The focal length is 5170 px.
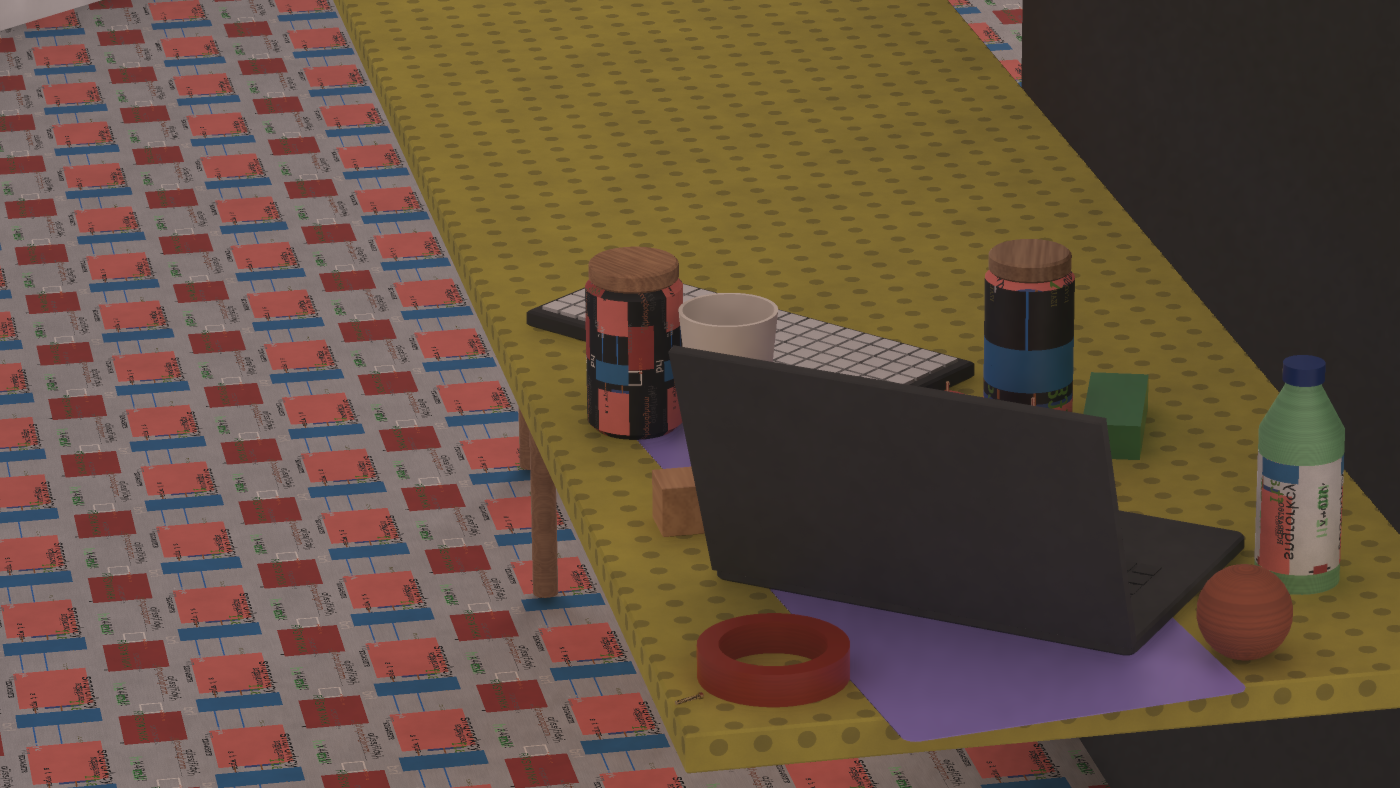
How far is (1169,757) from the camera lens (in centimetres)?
500.4

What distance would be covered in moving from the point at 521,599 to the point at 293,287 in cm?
107.2

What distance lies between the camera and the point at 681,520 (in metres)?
3.799

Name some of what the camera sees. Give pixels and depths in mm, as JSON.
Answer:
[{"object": "bottle", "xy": [1300, 482], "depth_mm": 3662}, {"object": "ball", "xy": [1244, 612], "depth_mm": 3546}]

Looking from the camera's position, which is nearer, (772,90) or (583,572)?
(772,90)

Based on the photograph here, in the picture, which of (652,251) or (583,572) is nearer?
(652,251)

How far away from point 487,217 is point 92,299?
2223 millimetres

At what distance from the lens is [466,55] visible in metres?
4.920

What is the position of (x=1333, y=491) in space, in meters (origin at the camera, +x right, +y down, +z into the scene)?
(0.450, 0.069, 3.673)

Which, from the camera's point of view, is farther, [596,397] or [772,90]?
[772,90]

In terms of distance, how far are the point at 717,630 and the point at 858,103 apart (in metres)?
1.272

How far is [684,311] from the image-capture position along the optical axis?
3.941 meters

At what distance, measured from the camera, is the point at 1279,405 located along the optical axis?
144.28 inches

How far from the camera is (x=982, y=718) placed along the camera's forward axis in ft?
11.478

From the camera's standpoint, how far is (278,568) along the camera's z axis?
5.790 meters

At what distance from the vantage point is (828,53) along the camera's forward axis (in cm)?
491.6

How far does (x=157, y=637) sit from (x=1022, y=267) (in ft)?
6.339

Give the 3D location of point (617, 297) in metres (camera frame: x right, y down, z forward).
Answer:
(-0.063, -0.074, 3.940)
